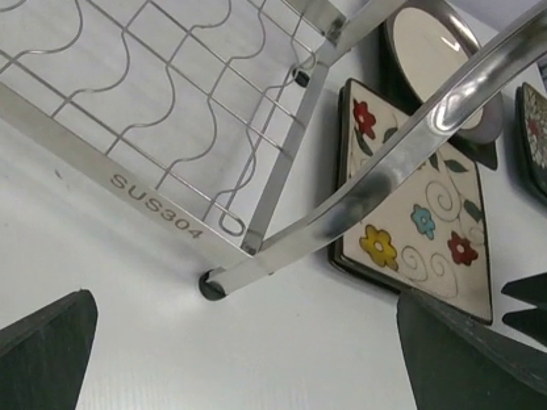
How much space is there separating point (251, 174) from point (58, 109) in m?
0.17

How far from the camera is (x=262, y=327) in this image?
400 mm

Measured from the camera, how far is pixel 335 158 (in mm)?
520

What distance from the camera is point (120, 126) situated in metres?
0.39

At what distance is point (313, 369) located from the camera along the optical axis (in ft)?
1.35

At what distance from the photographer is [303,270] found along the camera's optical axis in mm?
445

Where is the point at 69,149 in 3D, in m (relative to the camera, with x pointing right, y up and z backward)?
(-0.118, 0.032, -0.294)

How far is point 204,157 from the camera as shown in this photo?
42.8 cm

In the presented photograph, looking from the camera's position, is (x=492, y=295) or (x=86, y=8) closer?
(x=86, y=8)

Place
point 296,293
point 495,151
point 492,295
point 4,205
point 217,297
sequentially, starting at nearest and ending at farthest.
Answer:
point 4,205
point 217,297
point 296,293
point 492,295
point 495,151

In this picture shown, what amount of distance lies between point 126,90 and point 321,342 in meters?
0.26

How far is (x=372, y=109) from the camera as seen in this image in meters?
0.55

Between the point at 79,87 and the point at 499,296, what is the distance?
0.50m

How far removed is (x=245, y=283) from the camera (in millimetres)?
358

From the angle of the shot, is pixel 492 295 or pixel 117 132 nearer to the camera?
pixel 117 132

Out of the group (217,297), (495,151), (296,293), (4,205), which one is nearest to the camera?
(4,205)

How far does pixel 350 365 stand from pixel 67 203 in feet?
0.87

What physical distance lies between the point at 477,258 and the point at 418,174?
0.363 ft

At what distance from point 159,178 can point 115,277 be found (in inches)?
3.46

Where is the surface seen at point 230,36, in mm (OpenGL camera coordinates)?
(-41, 160, -499)

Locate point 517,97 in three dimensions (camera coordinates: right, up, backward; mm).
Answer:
(358, 157, -782)

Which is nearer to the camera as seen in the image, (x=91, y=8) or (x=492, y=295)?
(x=91, y=8)

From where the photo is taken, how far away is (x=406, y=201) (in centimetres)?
53.3
